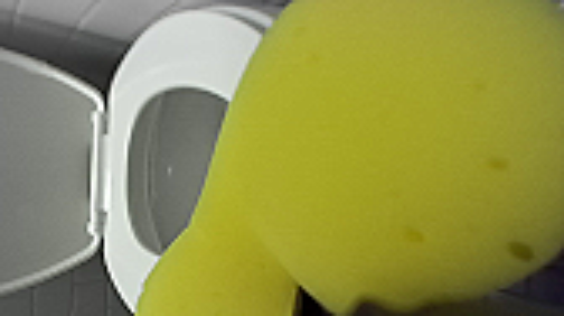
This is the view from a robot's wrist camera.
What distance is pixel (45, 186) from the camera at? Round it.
19 inches
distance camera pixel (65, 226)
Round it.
19 inches
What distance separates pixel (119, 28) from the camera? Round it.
21 inches
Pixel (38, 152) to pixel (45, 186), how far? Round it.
2 inches
